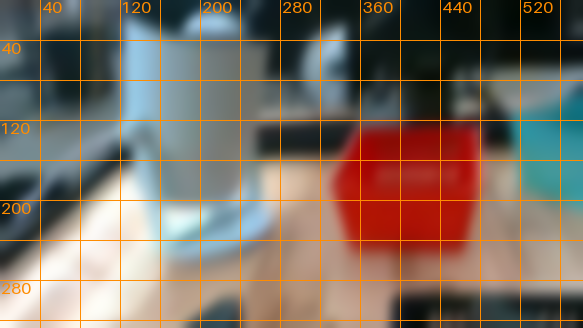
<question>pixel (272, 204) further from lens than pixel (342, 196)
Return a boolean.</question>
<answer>True</answer>
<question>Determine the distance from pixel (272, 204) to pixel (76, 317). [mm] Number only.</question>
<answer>216</answer>
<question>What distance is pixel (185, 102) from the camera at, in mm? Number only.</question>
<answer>437</answer>
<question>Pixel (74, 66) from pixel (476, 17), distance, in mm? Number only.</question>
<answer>3725</answer>
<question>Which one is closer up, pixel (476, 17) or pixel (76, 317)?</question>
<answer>pixel (476, 17)</answer>
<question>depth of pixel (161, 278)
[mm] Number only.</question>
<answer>468</answer>
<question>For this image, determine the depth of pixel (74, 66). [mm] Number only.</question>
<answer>3717</answer>
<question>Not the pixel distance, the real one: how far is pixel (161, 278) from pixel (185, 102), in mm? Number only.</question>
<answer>136</answer>
